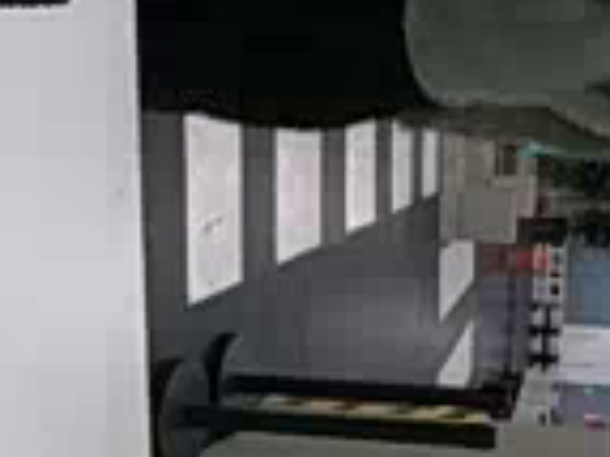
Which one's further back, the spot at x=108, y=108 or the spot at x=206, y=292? the spot at x=206, y=292
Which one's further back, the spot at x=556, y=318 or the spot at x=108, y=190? the spot at x=556, y=318
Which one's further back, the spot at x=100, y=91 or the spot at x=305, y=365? the spot at x=305, y=365
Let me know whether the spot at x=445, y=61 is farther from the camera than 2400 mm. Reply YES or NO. NO
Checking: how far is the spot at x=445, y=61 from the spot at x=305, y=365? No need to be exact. ~2751 mm
